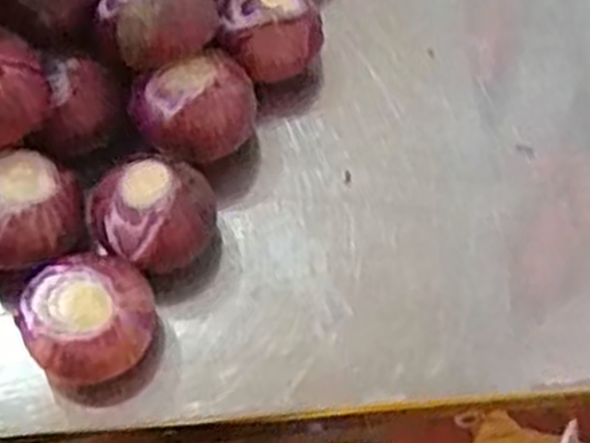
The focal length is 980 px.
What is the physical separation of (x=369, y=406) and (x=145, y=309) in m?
0.100

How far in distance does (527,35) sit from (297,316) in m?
0.191

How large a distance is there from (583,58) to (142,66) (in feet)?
0.718

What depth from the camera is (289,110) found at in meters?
0.483

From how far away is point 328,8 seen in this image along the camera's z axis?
522 mm

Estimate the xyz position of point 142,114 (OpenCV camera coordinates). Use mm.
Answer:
(-67, -47, 428)

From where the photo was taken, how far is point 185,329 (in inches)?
16.50

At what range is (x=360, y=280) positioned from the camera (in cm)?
43.4

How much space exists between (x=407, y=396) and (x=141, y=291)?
0.117m

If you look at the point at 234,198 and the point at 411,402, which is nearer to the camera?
the point at 411,402

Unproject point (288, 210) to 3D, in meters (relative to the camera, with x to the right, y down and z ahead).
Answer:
(-0.003, -0.005, 0.448)

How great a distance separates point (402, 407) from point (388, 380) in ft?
0.039

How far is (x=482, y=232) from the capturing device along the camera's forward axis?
1.453 feet

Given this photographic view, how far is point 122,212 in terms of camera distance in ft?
1.317

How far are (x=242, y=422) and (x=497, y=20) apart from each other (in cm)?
24.3

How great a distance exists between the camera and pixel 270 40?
1.507 ft

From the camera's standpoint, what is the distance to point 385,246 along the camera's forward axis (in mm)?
443

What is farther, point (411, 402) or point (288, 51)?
point (288, 51)

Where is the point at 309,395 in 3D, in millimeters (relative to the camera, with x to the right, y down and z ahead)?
(6, 71, 407)

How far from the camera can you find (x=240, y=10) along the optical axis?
18.30 inches
